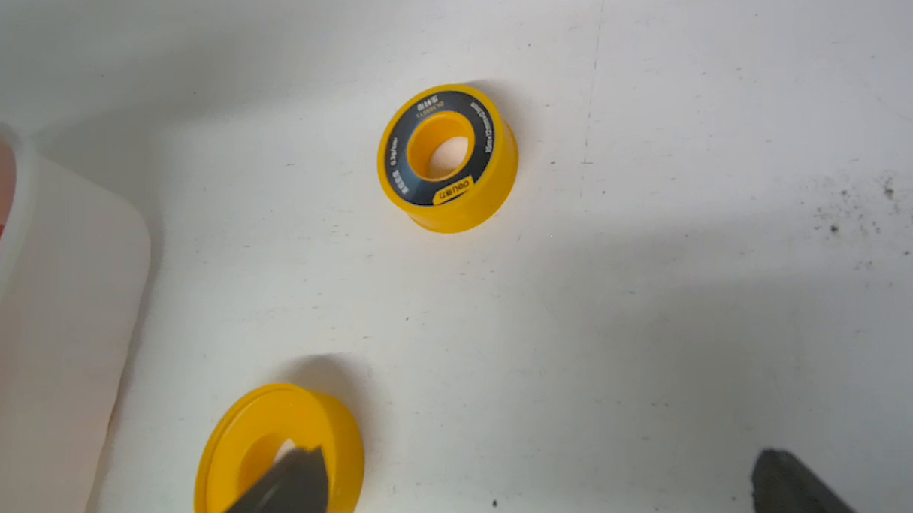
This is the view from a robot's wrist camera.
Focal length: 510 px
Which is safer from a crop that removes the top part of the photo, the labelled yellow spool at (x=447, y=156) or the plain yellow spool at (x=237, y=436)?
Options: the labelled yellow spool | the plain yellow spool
the plain yellow spool
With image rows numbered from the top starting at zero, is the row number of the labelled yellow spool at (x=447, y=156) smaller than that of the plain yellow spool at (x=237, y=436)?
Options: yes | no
yes
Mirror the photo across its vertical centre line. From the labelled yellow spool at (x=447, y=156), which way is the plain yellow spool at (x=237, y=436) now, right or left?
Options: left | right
right
